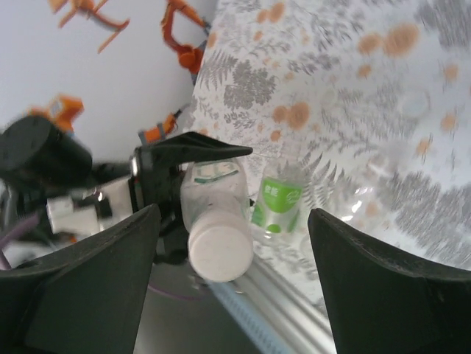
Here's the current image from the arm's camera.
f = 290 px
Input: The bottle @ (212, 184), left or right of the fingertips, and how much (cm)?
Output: Left: 2 cm
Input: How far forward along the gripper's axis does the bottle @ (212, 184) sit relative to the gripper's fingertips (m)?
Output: 0.07 m
